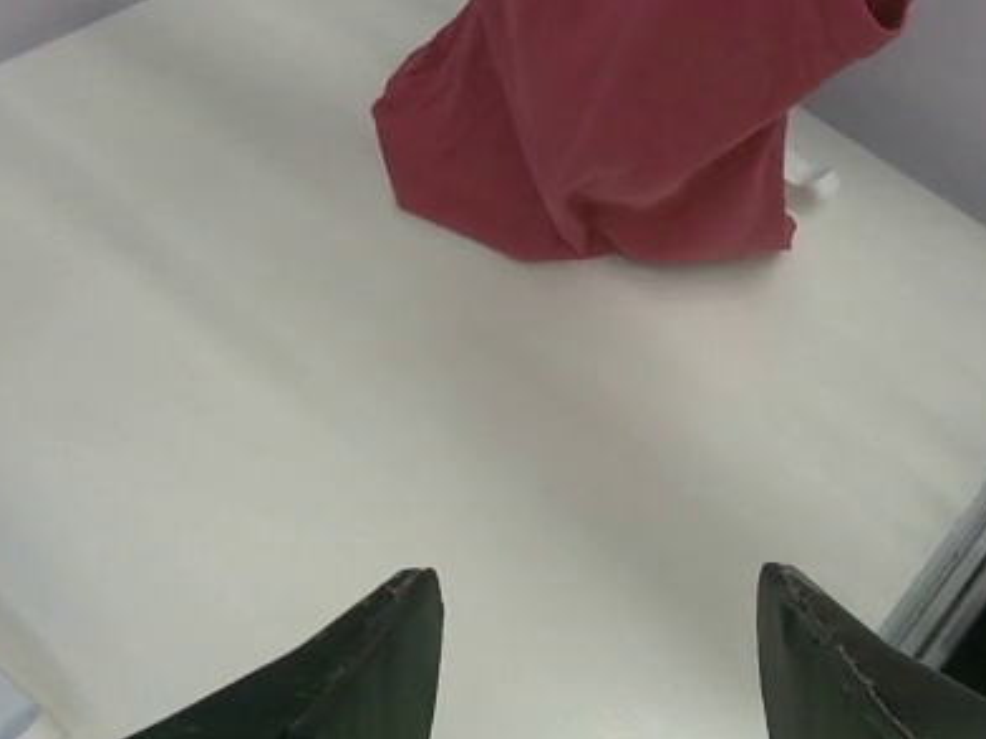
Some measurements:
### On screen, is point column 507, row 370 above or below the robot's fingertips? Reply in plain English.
Point column 507, row 370 appears above the robot's fingertips in the image.

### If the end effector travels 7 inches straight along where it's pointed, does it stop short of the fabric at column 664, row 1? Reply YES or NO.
YES

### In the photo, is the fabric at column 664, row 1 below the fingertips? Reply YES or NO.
NO.

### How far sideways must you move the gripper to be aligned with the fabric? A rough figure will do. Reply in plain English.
The left/right gap between the gripper fingers and the fabric measures 1 inch to the right.

